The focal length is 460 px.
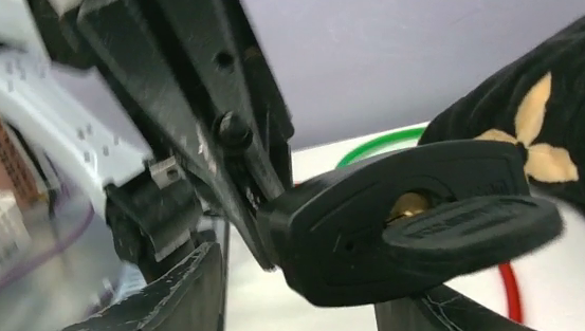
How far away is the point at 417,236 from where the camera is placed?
0.089 m

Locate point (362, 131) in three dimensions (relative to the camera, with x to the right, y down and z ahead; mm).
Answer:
(121, -57, 793)

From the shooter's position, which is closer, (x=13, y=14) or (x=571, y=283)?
(x=13, y=14)

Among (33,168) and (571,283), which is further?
(33,168)

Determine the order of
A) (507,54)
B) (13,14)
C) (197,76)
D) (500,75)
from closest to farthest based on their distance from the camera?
1. (197,76)
2. (13,14)
3. (500,75)
4. (507,54)

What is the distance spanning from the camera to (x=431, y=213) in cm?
9.6

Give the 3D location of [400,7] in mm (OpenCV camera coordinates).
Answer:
(163, -236, 702)

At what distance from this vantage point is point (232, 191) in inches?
7.02

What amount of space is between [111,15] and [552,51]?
48.0 cm

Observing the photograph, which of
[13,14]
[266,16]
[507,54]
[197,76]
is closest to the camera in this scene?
[197,76]

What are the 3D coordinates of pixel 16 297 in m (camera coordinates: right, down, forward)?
(-0.350, 0.168, 0.573)

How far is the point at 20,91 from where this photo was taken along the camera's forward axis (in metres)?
0.451

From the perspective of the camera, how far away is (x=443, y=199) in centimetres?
9.8

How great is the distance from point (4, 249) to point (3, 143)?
0.217 m

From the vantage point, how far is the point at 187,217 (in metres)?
0.449

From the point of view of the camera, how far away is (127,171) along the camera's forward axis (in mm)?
444

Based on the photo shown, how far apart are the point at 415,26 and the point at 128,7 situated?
24.11 inches

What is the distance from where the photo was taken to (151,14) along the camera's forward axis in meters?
0.185

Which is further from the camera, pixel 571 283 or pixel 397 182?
pixel 571 283

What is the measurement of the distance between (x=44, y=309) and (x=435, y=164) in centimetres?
57.6

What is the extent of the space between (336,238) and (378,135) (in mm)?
660

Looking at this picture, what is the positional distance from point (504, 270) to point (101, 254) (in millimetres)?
501

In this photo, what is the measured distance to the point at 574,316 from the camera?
1.243 ft
